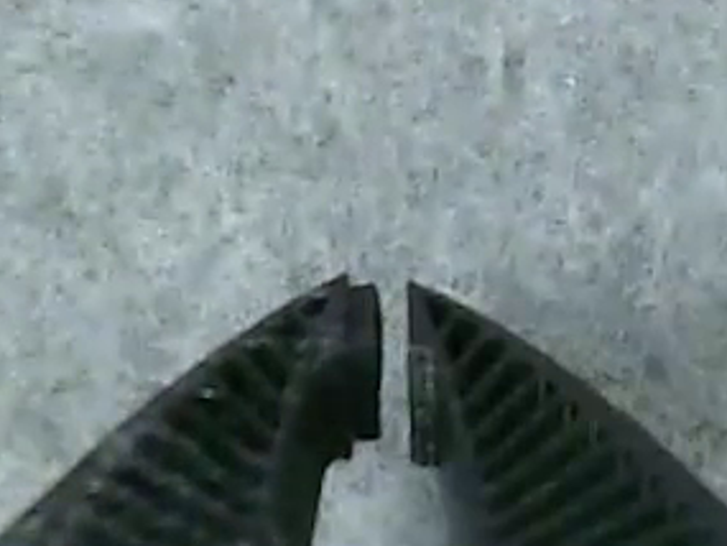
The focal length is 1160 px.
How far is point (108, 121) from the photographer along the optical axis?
15.1 centimetres

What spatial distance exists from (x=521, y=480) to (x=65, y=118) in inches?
3.11

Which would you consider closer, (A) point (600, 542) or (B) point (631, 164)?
(A) point (600, 542)

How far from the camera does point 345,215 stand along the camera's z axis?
150mm

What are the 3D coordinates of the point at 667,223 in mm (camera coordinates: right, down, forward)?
(40, -6, 151)

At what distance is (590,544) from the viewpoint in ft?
0.320

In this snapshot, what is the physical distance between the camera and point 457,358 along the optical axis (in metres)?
0.127

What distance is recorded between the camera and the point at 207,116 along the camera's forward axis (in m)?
0.151

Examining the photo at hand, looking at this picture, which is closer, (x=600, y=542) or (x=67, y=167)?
(x=600, y=542)

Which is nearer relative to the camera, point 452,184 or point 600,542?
point 600,542

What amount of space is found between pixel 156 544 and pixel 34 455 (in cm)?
5.4

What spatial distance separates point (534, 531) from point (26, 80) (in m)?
0.091

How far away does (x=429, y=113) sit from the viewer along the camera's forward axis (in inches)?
5.99

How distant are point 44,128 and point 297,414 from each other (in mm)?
60

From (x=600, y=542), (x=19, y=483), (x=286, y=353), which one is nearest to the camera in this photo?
(x=600, y=542)

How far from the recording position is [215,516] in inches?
3.96

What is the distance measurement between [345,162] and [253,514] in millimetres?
61

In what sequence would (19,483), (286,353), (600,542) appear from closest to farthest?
(600,542) → (286,353) → (19,483)

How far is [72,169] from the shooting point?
0.150m

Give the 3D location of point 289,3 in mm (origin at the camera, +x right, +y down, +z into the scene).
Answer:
(-10, -36, 153)

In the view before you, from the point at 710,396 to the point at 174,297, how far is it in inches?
2.74

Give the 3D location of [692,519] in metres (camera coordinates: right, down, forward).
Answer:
(0.028, 0.021, 0.099)

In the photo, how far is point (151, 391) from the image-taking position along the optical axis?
0.150 metres
